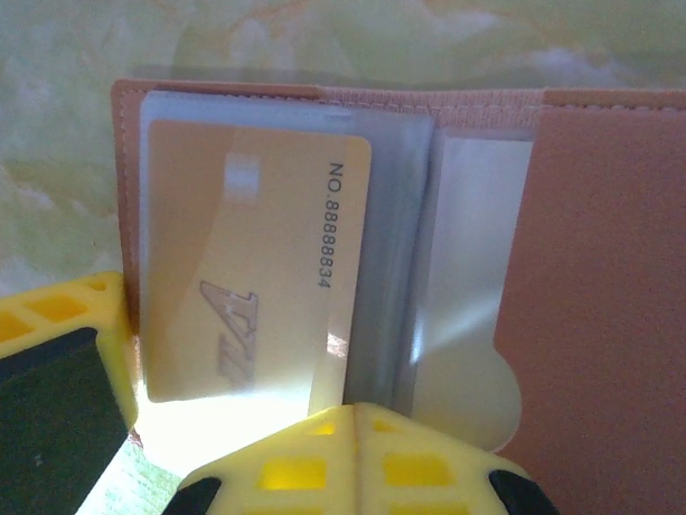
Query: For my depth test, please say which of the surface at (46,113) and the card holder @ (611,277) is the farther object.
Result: the surface at (46,113)
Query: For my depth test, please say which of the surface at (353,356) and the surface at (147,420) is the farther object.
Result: the surface at (147,420)
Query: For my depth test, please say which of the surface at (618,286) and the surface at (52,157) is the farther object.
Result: the surface at (52,157)
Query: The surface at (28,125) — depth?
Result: 13.5 centimeters
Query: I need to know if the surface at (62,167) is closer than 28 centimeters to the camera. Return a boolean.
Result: true
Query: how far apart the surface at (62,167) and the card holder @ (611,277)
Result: 14.6 centimeters
